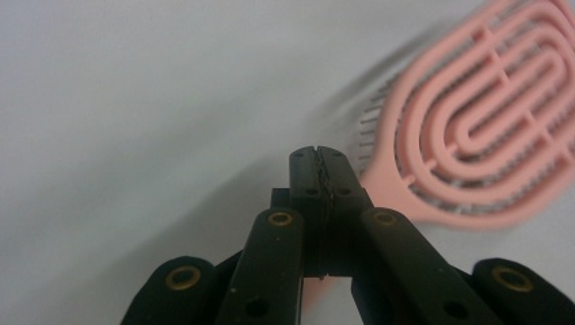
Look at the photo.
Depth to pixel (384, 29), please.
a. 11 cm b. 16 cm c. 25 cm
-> b. 16 cm
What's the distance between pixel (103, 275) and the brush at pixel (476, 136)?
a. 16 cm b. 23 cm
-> a. 16 cm
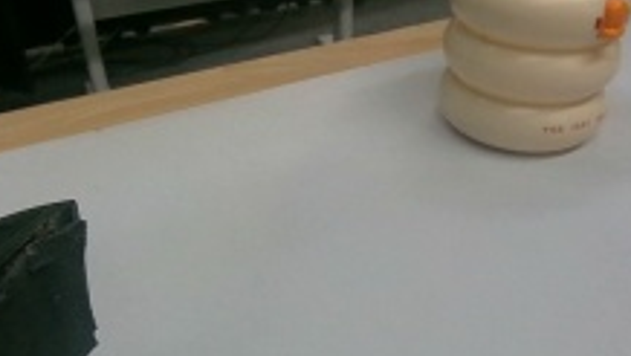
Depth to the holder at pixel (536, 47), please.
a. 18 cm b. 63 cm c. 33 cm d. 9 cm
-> c. 33 cm
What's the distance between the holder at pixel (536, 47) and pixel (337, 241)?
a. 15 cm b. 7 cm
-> a. 15 cm
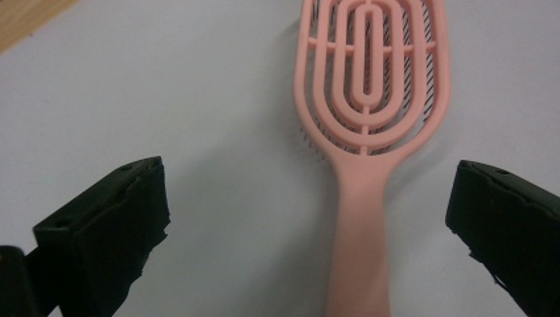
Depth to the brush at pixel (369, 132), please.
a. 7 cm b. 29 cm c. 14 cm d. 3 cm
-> c. 14 cm
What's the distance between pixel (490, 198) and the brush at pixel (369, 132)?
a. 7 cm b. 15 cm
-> a. 7 cm
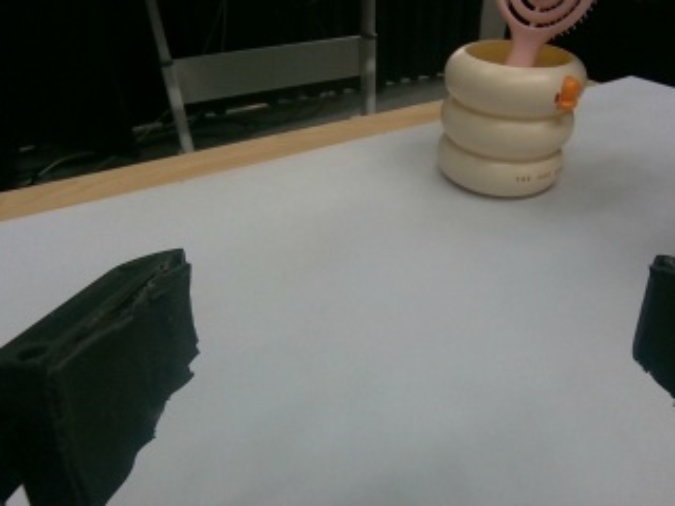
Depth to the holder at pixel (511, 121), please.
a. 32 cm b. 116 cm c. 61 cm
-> a. 32 cm
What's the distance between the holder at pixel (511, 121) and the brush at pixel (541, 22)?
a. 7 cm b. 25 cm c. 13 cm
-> a. 7 cm
